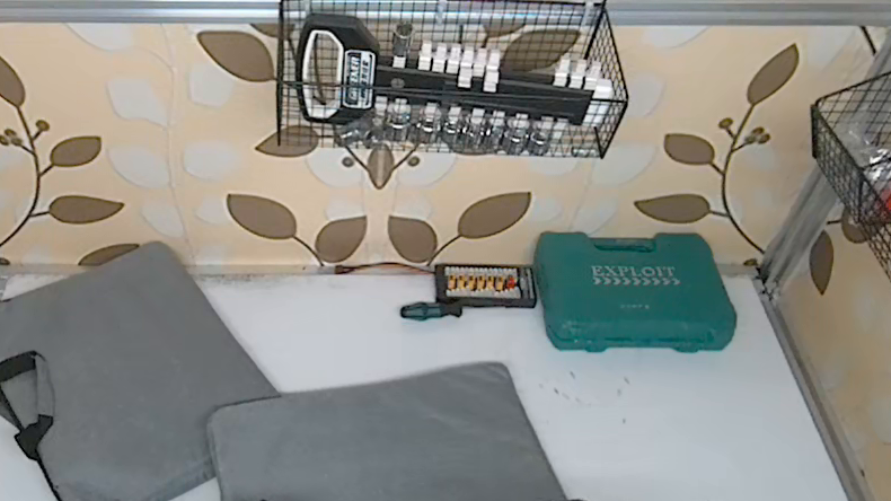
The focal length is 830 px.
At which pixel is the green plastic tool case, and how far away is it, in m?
(598, 291), 1.142 m
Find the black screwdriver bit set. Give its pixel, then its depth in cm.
(504, 287), 119.0 cm
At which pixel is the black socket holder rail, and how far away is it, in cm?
(343, 70), 85.8 cm
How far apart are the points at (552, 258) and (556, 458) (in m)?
0.318
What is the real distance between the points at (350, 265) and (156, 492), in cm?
47.7
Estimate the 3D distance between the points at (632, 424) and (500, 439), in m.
0.189
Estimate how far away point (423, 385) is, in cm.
108.7
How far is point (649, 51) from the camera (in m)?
1.000
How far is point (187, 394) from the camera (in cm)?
104.7
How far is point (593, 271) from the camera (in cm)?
116.3
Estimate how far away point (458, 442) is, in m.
1.010
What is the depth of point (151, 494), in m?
0.978
